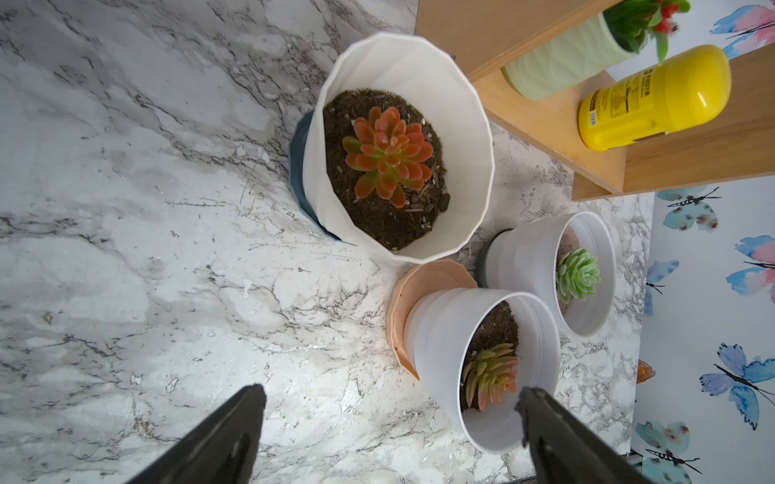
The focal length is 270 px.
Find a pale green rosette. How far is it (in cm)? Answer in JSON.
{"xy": [579, 272], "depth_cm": 30.1}
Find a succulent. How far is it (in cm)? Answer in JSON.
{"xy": [388, 155], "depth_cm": 18.7}
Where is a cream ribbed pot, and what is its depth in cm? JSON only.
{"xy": [461, 126], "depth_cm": 22.4}
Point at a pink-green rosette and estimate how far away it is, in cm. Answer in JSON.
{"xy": [491, 373], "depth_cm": 25.1}
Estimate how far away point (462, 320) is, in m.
0.226
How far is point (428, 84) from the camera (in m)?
0.212
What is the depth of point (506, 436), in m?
0.250
